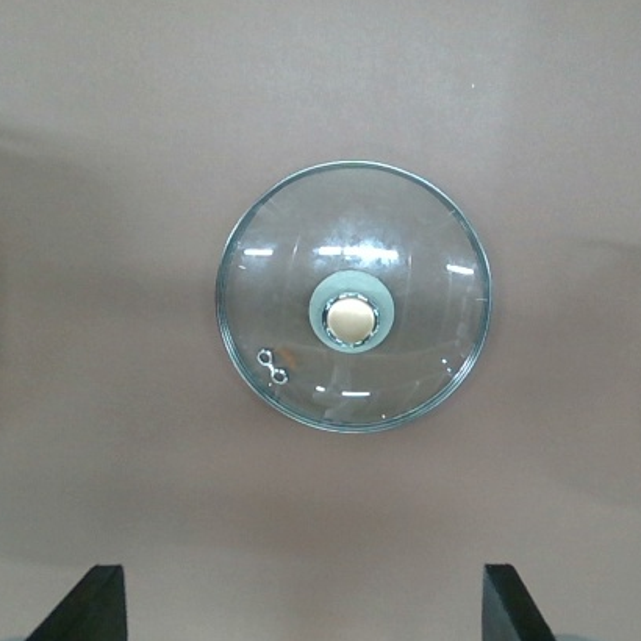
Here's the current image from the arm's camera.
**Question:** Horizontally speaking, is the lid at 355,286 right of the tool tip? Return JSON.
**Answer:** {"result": true}

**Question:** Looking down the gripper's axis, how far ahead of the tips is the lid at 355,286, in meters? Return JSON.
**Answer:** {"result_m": 0.339}

